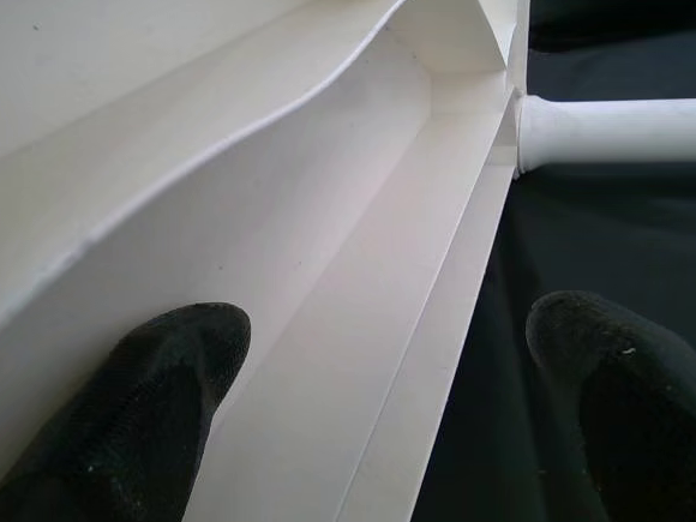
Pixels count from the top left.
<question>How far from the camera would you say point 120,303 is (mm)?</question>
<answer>92mm</answer>
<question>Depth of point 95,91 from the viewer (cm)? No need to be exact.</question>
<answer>9cm</answer>
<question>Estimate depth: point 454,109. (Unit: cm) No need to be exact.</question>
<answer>25cm</answer>
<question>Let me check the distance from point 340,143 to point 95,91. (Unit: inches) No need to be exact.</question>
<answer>4in</answer>
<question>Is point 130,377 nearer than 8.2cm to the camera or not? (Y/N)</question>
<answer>Y</answer>
